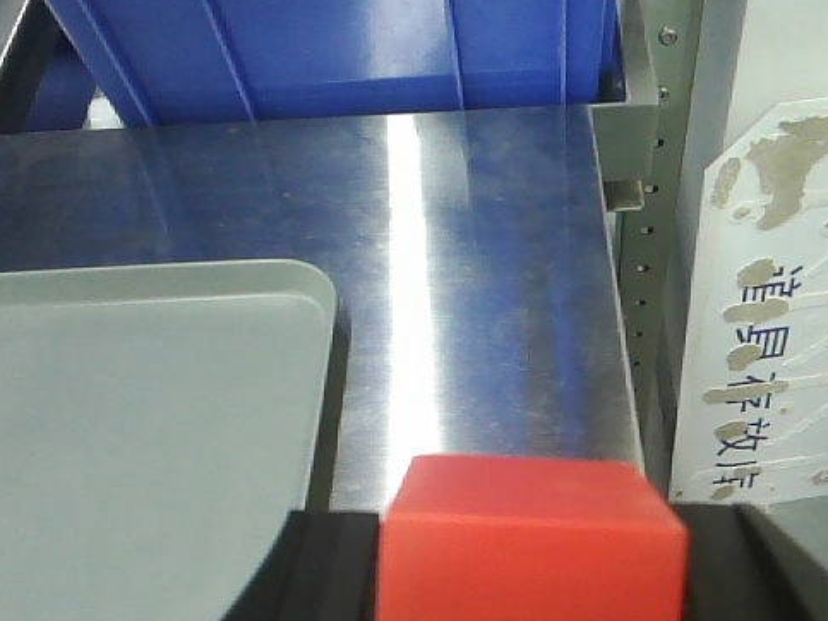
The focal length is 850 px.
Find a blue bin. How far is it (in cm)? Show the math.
Position in the image: (186, 36)
Edges: (71, 38), (609, 38)
Span in pixels = 609 − 71 = 538 px
True span ≈ 30.8 cm
Depth = focal length × true span ÷ span in pixels = 850 × 30.8 ÷ 538 = 48.7 cm
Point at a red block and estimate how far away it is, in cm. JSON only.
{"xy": [532, 570], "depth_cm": 8.4}
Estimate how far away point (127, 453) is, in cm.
36.7
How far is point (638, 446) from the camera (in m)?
0.360
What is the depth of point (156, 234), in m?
0.472
